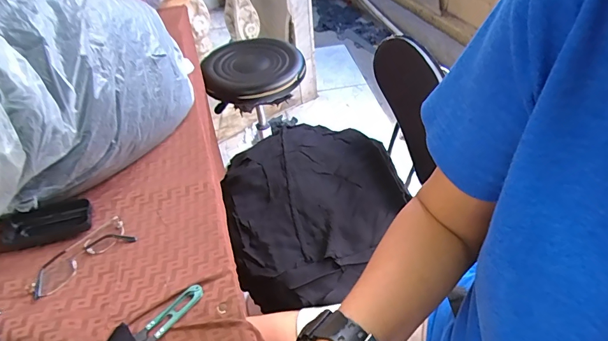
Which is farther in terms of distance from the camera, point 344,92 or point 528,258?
point 344,92

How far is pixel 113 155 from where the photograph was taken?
0.542 m

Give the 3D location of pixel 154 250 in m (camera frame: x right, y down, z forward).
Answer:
(-0.197, 0.106, 0.499)

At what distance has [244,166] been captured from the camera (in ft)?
2.542

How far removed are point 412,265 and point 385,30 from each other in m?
2.110

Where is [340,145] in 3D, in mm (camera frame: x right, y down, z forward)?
(75, -53, 795)

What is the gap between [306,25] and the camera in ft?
5.111

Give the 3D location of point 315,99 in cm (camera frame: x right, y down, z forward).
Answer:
(5.2, -33.0, 176.2)

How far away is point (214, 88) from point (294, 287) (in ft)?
2.138

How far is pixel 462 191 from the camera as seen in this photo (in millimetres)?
312

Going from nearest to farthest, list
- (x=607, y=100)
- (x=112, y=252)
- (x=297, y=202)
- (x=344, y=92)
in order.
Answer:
(x=607, y=100) → (x=112, y=252) → (x=297, y=202) → (x=344, y=92)

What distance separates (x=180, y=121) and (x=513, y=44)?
0.567 m

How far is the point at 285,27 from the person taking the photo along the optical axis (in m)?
1.514

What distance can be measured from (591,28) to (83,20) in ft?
1.745

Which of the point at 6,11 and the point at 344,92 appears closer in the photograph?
the point at 6,11

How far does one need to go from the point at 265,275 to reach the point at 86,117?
344 millimetres

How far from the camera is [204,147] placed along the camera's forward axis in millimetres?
641

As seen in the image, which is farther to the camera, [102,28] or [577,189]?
[102,28]

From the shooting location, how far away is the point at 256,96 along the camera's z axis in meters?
1.043

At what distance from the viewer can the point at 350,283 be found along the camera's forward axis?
58.2cm

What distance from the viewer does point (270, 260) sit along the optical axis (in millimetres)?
627

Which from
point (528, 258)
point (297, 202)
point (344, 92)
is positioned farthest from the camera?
point (344, 92)

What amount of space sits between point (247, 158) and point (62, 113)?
0.385m
